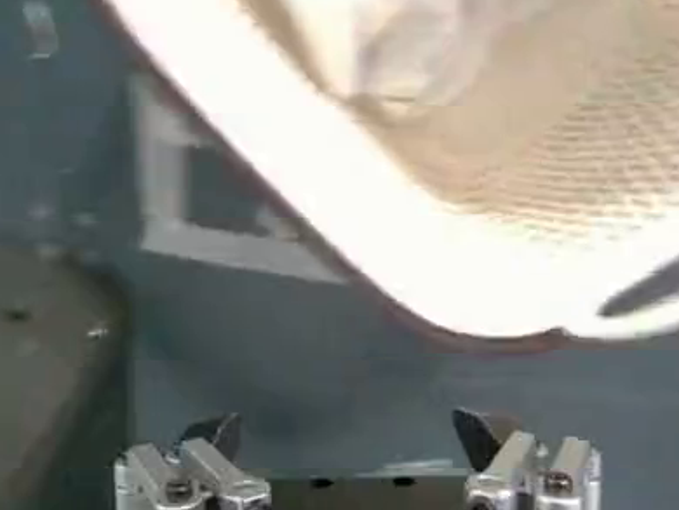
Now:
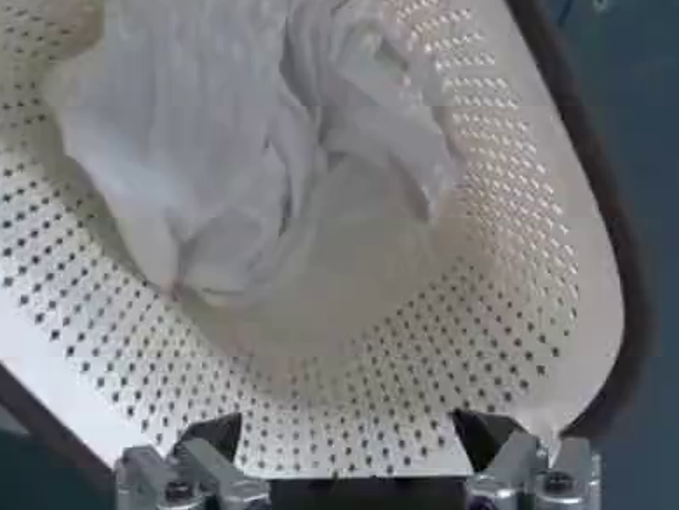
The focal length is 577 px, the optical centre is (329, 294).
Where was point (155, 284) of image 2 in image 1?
[338, 95]
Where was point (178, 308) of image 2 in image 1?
[359, 122]
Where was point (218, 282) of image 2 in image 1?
[399, 87]
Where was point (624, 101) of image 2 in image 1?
out of view
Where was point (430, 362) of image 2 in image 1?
[633, 145]
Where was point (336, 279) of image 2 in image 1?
[520, 72]
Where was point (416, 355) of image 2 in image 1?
[615, 142]
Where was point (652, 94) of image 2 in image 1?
out of view
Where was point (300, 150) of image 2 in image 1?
out of view
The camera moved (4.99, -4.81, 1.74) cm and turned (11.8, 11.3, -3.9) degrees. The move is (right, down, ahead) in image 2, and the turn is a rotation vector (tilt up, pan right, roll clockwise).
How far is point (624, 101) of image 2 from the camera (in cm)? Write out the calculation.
Match in image 1: out of view, so can't triangulate
Depth by eye ≈ 45.3 cm
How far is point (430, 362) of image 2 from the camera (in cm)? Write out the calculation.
Match in image 1: (633, 145)
Lens distortion: small
Without the rotation = (633, 145) rotated by (-11.8, -11.3, 3.9) degrees = (498, 289)
Shift in y = 289 - 362 = -73 px
Pixels from centre = 289 - 294 = -5 px
Depth = (focal length * move down - pixels from centre * move ahead) / shift = (577 * (-4.81) - (-5) * 1.74) / (-73) = (-2775.37 - (-8.7)) / (-73) = -2766.67 / (-73) = 37.9 cm
